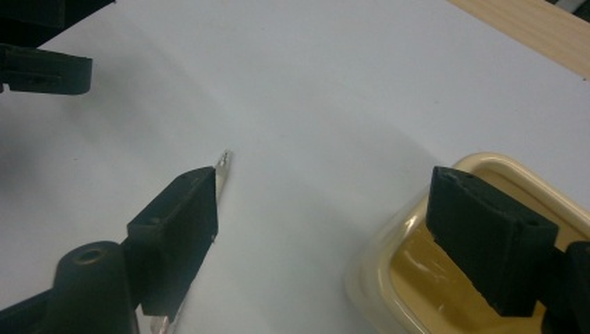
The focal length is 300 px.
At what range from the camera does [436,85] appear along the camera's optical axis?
0.271 meters

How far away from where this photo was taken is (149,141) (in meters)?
0.264

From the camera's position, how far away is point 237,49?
0.297 metres

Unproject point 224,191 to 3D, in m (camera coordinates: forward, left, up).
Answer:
(0.244, 0.056, -0.020)

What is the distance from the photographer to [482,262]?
0.073m

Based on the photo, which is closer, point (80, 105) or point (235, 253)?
point (235, 253)

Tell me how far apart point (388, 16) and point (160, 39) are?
233 mm

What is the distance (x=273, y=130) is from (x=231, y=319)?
0.491 feet

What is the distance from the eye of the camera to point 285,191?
0.241 metres

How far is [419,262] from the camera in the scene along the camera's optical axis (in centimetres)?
21.5

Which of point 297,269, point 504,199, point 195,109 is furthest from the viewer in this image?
point 195,109

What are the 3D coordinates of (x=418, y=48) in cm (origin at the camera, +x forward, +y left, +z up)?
(28.7, -11.8, 11.3)

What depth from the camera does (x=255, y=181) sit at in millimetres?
246

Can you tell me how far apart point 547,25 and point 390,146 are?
0.234m

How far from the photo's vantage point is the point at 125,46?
1.005 feet

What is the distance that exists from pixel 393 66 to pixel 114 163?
0.863 ft

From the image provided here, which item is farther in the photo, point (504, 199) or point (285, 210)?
point (285, 210)

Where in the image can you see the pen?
[221, 167]
